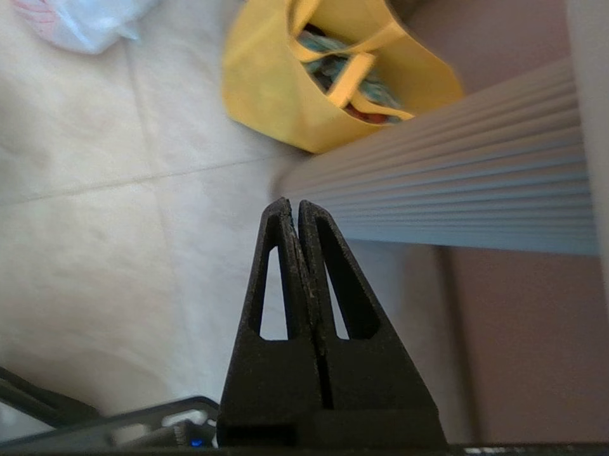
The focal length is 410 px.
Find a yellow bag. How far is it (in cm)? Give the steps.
Position in the image: (275, 100)
Opposite edges: (223, 76), (455, 76)
Span in the image = 455 - 223 = 232 px
Real span ~ 38.0 cm
Depth = focal length * real span / span in the image = 410 * 38.0 / 232 = 67.2 cm
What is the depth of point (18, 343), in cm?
69.5
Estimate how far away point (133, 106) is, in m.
0.737
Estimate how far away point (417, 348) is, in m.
0.899
